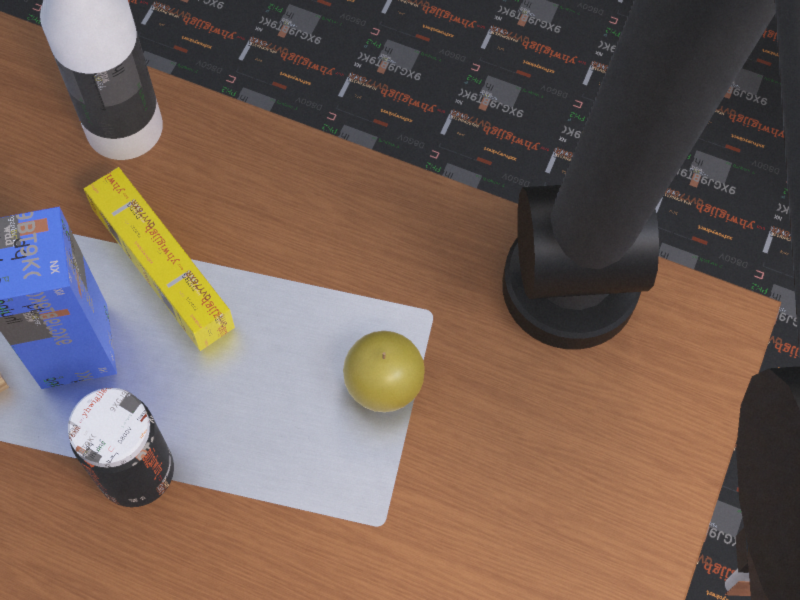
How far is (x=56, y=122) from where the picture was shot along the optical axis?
1.264m

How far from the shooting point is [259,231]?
121.9cm

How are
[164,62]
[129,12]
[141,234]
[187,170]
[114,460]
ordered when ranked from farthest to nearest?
[164,62], [187,170], [141,234], [129,12], [114,460]

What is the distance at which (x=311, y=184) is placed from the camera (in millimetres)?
1241

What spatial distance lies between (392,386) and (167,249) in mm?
247

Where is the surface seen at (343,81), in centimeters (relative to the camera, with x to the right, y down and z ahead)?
(-9.5, -36.7, 213.9)

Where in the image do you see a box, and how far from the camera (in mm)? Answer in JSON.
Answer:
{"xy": [52, 301], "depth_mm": 997}

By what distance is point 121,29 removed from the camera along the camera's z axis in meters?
1.086

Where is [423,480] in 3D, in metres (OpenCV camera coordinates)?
(0.021, 0.159, 1.124)

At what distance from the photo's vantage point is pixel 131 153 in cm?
124.1

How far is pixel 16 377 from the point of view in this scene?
3.790 ft

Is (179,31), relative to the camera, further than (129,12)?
Yes

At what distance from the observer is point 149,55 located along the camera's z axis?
7.066 feet

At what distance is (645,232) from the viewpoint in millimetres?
1060

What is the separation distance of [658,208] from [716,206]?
0.094m

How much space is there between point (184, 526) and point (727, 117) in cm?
135.1

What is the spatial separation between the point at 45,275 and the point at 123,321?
201mm

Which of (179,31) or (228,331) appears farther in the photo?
(179,31)
